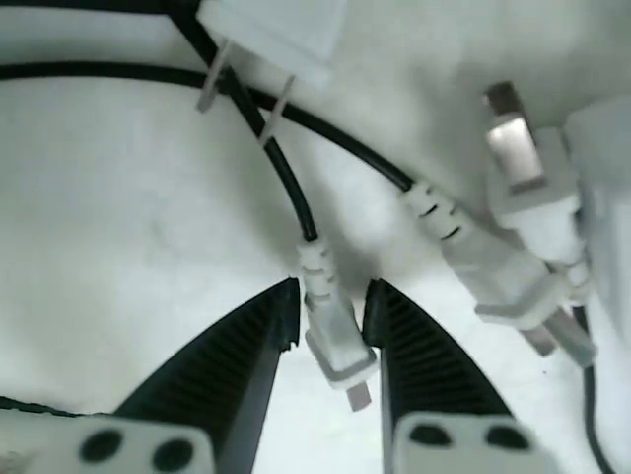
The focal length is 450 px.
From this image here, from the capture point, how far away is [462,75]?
0.310ft

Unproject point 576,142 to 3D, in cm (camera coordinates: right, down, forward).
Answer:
(5.2, -1.7, 8.8)

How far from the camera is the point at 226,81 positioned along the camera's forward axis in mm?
99

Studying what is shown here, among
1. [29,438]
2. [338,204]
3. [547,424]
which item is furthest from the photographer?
[29,438]

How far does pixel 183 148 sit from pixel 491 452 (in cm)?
9.2

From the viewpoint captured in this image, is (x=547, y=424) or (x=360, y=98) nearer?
(x=360, y=98)

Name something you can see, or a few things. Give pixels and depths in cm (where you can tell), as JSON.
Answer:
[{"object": "small white two-prong plug", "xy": [335, 341], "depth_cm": 12.0}, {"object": "bigger plug", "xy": [502, 276], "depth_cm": 10.1}, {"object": "prong", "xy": [360, 396]}, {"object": "ribbed collar", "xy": [315, 265], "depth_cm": 11.4}]

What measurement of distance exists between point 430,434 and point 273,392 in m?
0.096

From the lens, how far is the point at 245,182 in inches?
4.55

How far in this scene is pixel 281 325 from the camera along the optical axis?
116 millimetres

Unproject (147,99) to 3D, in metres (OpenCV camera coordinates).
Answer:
(-0.039, -0.031, 0.107)

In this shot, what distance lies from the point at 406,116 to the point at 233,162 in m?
0.044

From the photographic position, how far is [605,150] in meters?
0.083

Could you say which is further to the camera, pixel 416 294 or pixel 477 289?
pixel 416 294

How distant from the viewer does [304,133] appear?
10.7 centimetres

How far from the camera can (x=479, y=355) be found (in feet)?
0.456

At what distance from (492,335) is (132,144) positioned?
0.374 feet

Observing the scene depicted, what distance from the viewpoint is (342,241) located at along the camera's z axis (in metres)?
0.122
